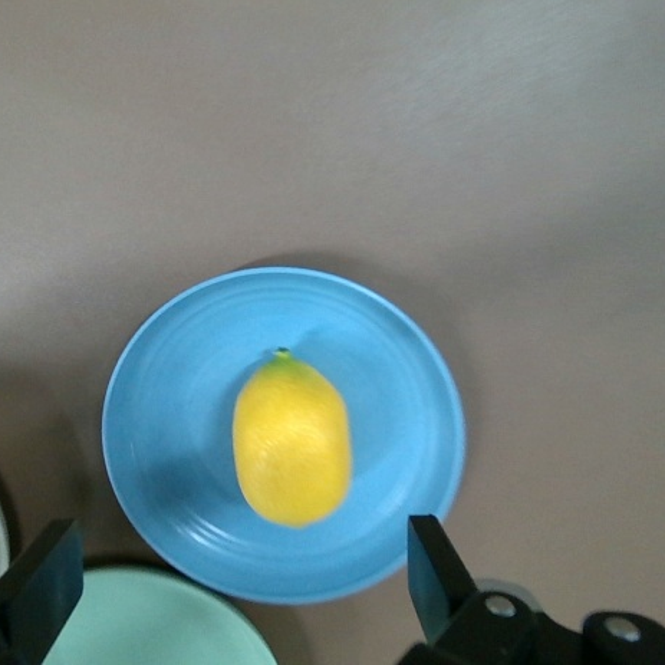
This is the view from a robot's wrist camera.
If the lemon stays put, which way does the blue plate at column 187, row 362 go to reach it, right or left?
right

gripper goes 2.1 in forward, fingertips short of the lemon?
Yes

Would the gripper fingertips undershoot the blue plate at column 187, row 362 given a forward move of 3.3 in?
Yes

